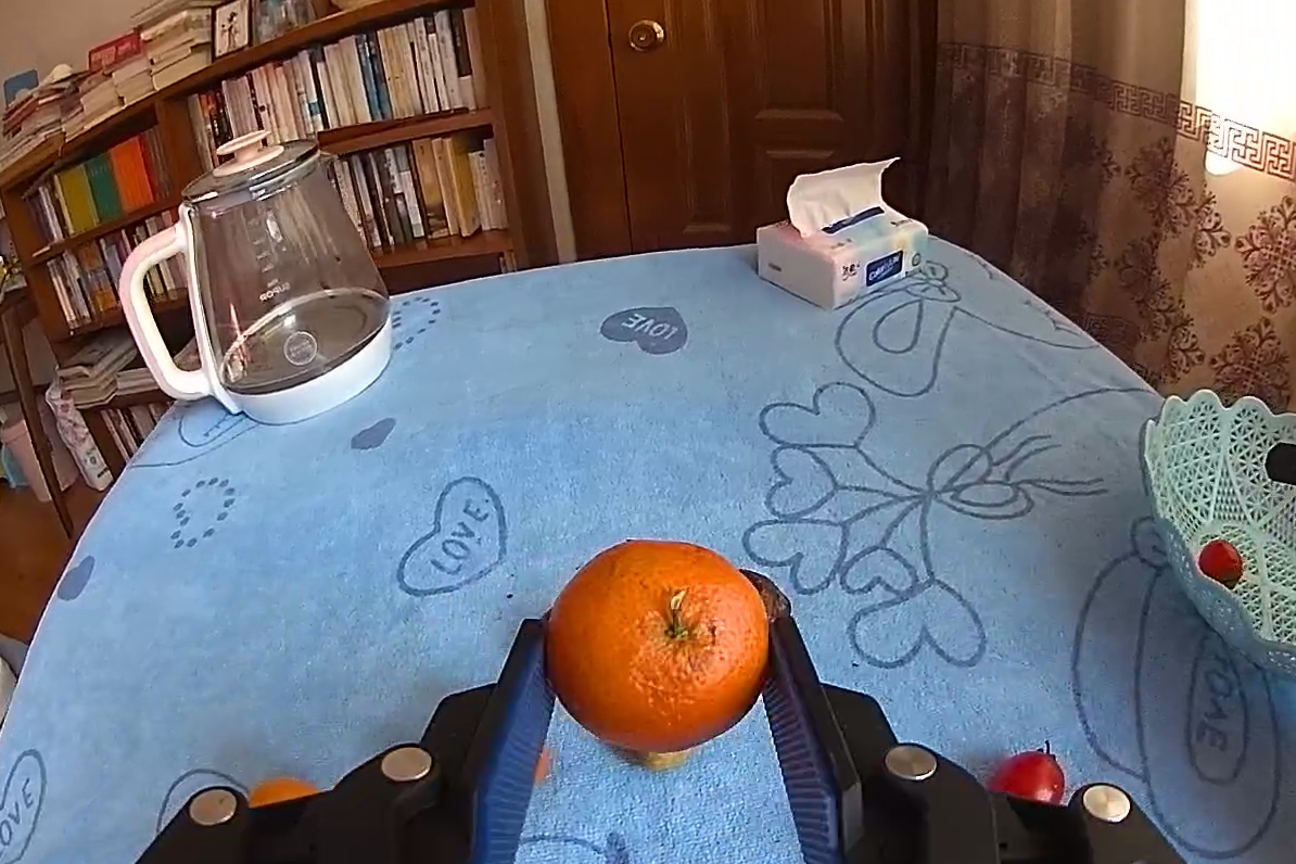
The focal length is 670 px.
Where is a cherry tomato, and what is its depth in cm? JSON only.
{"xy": [1029, 775], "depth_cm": 19.0}
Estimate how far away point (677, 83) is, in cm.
122.9
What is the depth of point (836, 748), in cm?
7.9
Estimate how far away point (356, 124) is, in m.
1.134
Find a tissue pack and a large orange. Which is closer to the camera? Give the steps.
Tissue pack: pixel (841, 241), depth ≈ 49.0 cm
Large orange: pixel (655, 643), depth ≈ 10.0 cm
Depths: 10.0 < 49.0
Closer: large orange
